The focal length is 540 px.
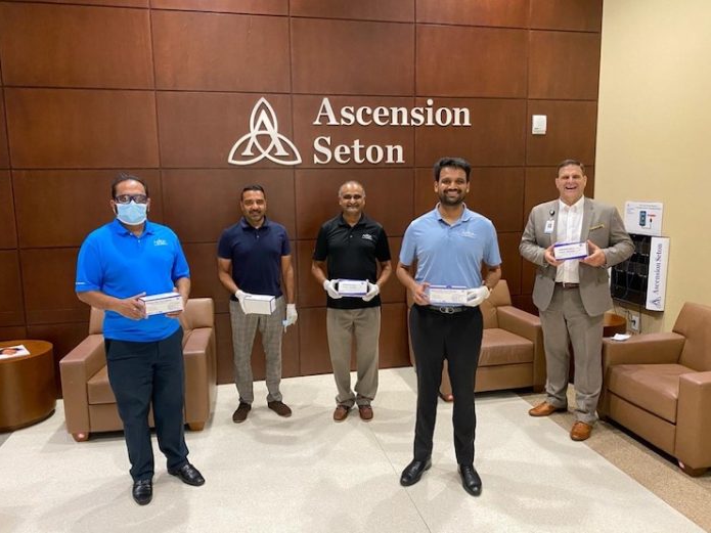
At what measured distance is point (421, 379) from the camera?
2.91 metres

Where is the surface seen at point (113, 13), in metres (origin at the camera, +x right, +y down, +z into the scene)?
(-1.84, -1.92, 4.09)

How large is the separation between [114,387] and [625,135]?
4.43m

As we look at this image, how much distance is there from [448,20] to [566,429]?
135 inches

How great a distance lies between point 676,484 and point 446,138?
312 centimetres

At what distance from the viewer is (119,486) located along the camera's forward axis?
3.03 metres

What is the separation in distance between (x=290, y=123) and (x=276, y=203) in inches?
26.5

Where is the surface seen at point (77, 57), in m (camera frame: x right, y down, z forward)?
(-2.11, -1.58, 4.07)

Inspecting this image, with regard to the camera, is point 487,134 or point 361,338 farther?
point 487,134

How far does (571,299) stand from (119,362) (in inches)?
111

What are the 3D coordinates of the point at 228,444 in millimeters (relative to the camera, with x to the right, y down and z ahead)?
(-830, 1165, 3521)

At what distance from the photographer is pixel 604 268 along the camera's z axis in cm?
356

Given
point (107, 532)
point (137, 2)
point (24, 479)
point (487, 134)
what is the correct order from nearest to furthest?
point (107, 532), point (24, 479), point (137, 2), point (487, 134)

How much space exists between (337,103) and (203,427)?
9.11 feet

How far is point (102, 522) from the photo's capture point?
8.83 feet

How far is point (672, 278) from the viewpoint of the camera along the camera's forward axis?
4.21m

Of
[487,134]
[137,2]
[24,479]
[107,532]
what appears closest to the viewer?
[107,532]

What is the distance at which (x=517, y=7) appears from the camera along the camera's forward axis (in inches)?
188

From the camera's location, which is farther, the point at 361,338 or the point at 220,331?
the point at 220,331

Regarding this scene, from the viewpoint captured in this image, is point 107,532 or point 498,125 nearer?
point 107,532

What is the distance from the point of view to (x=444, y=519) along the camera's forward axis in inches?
105

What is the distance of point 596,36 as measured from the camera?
494cm

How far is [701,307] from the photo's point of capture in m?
3.73
